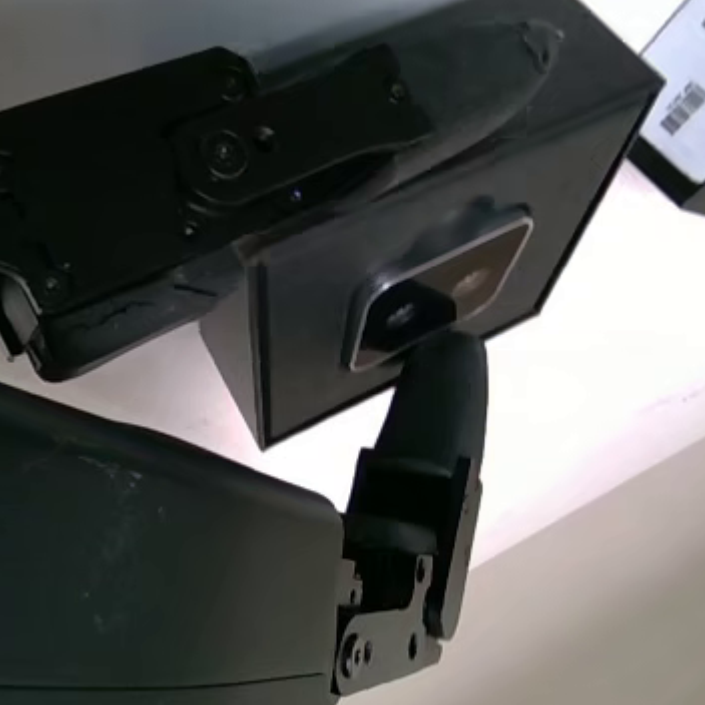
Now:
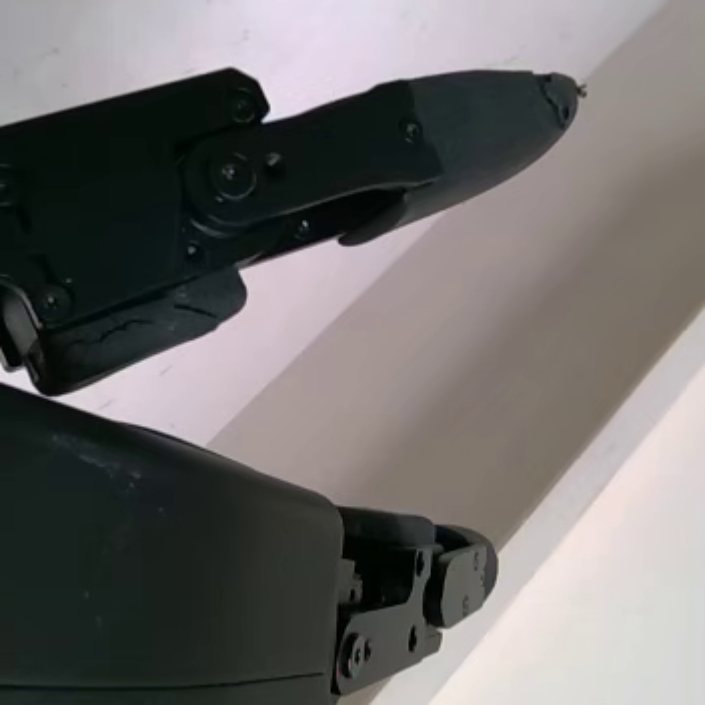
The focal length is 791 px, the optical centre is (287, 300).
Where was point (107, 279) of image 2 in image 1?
on the gripper
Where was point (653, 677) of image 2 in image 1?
out of view
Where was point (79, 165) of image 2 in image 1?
on the gripper
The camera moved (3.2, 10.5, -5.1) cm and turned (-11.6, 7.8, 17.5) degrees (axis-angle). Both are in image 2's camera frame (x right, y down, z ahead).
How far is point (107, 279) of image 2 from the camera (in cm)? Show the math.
Same point in image 1: it moves with the camera, so can't triangulate
Depth: about 8.2 cm
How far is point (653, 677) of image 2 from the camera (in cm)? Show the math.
Same point in image 1: out of view, so can't triangulate
Depth: about 86.3 cm
